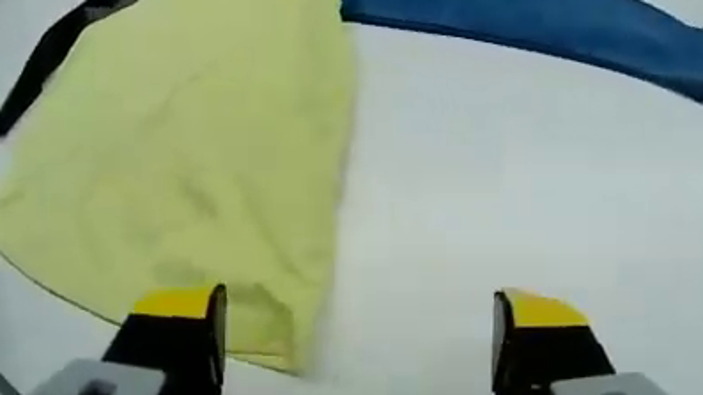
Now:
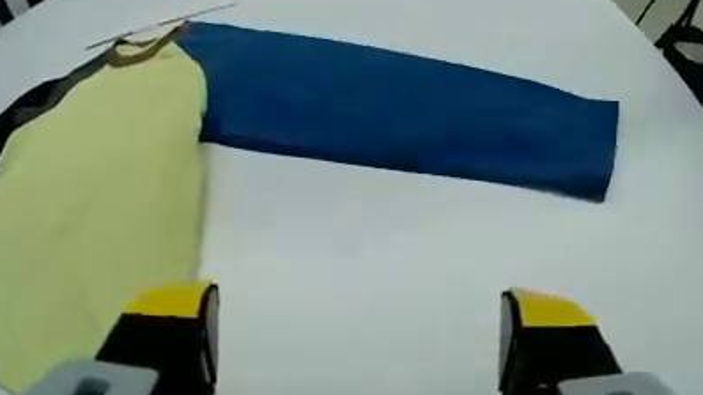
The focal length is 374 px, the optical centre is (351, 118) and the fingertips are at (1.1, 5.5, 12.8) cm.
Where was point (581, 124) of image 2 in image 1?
[687, 43]
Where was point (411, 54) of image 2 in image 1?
out of view
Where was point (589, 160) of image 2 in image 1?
[699, 71]
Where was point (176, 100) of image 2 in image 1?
out of view
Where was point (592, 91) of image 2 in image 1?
[689, 21]
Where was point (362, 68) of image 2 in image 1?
out of view
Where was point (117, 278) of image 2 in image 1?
[229, 170]
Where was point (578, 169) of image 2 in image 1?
[692, 76]
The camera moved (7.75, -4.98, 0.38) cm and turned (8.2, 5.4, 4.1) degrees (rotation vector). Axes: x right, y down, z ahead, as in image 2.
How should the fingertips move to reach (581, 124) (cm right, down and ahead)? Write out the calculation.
In image 1: (687, 43)
Lens distortion: too large to triangulate
Estimated depth ≈ 22.2 cm
Right of the camera ≈ 15.8 cm
Down from the camera ≈ 0.4 cm
From the fingertips = (right, down, depth) - fingertips = (15.8, 0.4, 22.2) - (1.1, 5.5, 12.8) = (14.7, -5.1, 9.4) cm
Between the fingers? no
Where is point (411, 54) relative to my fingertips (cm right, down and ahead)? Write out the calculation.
In image 1: out of view, so can't triangulate
Estimated depth ≈ 31.2 cm
Right of the camera ≈ 5.1 cm
Down from the camera ≈ -5.5 cm
From the fingertips = (right, down, depth) - fingertips = (5.1, -5.5, 31.2) - (1.1, 5.5, 12.8) = (4.0, -11.0, 18.4) cm
Between the fingers? no
